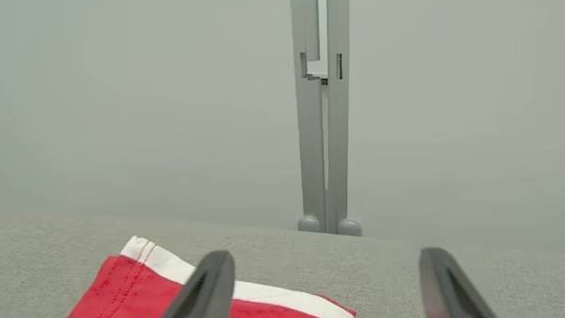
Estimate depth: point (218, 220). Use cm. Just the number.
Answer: 85.0
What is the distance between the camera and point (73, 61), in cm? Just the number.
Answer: 83.1
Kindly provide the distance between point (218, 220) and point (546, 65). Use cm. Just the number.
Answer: 56.7
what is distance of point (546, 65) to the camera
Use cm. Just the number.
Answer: 60.5
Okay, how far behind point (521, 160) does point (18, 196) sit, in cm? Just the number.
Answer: 33.6
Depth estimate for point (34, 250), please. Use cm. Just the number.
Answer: 46.3
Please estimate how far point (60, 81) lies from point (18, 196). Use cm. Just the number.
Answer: 29.5
